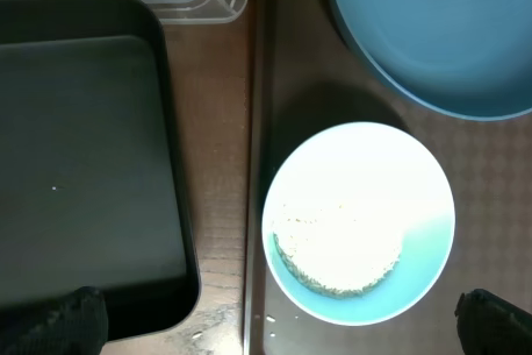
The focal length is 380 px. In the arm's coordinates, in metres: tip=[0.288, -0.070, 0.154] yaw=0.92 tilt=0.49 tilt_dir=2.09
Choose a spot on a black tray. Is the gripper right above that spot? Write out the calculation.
Black tray: at (42, 134)
Spot straight below the gripper: (229, 223)
Gap right in the picture ≈ -0.116 m
Gap up in the picture ≈ 0.056 m
Picture right, in the arm's axes = (cos(yaw), sin(yaw)) = (cos(0.92), sin(0.92)) = (0.606, 0.796)
Picture up, in the arm's axes = (-sin(yaw), cos(yaw)) = (-0.796, 0.606)
Move = gap right × picture right + gap up × picture up = -0.116 × (0.606, 0.796) + 0.056 × (-0.796, 0.606) = (-0.115, -0.058) m
Goal = tip + move = (0.288, -0.070) + (-0.115, -0.058) = (0.173, -0.128) m
Distance to move = √((-0.115)² + (-0.058)²) = 0.129 m
Lined up (within 0.02 m)? 0.129 ≥ 0.02, so no
